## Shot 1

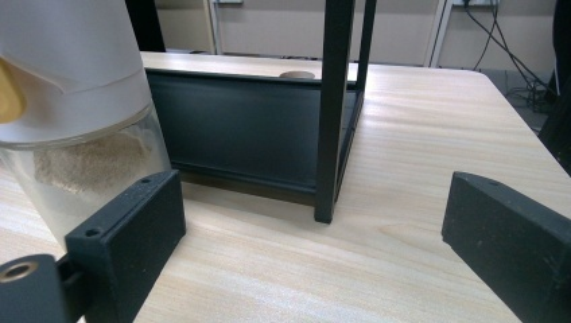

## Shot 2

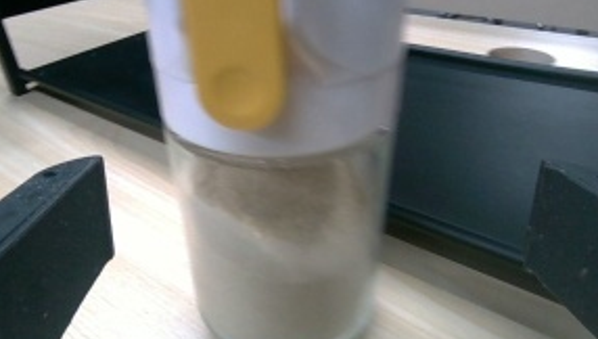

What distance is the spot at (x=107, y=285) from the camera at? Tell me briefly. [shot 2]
Looks like 20.0 centimeters.
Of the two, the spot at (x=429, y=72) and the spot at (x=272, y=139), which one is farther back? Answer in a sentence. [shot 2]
The spot at (x=429, y=72) is the more distant one.
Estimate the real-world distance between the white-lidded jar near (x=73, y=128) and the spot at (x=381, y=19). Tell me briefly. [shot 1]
Straight line: 145.6 centimeters.
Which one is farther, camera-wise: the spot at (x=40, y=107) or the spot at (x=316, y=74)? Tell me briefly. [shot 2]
The spot at (x=40, y=107).
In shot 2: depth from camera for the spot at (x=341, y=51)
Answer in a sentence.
It's about 11.7 centimeters away.
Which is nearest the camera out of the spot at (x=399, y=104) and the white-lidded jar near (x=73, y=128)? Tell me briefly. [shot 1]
The white-lidded jar near (x=73, y=128), I think.
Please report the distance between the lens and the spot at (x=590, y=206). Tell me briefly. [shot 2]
Close to 8.2 centimeters.
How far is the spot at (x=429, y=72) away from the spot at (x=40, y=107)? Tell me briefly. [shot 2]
roughly 32.0 centimeters
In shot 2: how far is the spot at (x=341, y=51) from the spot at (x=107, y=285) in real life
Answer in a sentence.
That's roughly 15.1 centimeters.
